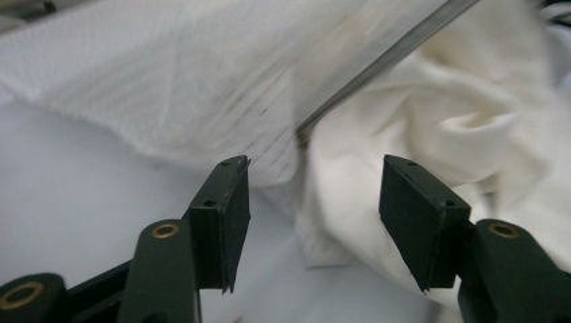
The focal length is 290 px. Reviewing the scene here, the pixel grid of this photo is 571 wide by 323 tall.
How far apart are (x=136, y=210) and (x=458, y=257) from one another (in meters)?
0.161

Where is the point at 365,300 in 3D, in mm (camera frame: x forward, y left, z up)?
(138, -38, -66)

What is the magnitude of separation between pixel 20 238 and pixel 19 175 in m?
0.049

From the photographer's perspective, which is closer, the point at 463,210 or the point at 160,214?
the point at 463,210

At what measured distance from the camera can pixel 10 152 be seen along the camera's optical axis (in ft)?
0.638

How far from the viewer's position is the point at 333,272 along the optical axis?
146mm

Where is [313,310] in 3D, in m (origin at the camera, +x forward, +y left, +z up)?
(0.136, -0.013, -0.069)

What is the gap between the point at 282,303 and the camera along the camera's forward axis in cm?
13.7

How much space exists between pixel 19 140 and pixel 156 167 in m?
0.105

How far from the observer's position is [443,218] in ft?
0.216

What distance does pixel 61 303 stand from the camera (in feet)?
0.180

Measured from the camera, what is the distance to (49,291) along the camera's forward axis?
2.16 inches

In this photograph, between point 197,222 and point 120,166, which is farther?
point 120,166

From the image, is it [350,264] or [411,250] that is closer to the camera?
[411,250]

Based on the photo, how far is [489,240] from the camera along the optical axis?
6.1 centimetres

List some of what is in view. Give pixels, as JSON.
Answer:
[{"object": "mesh", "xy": [167, 86]}]

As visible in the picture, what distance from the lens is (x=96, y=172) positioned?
0.604ft
